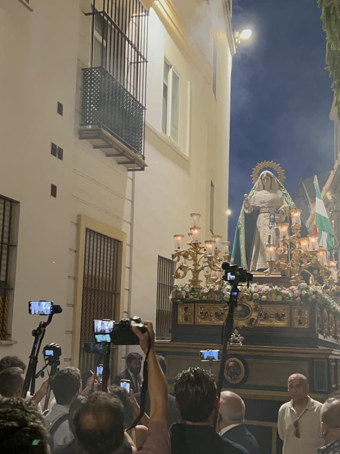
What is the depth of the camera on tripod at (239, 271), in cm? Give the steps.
Edges: (221, 268), (253, 277)
Physical span across the line of sight ≈ 24.7 cm
Span in pixels = √((253 − 221)² + (277 − 268)²) = 33 px
Focal length ≈ 710 px
Depth = focal length × physical span ÷ span in pixels = 710 × 24.7 ÷ 33 = 531.4 cm
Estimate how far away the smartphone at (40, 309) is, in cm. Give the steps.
Edges: (28, 307), (51, 308)
Physical span across the line of sight ≈ 18.5 cm
Span in pixels = √((51 − 28)² + (308 − 307)²) = 23 px
Depth = focal length × physical span ÷ span in pixels = 710 × 18.5 ÷ 23 = 571.1 cm
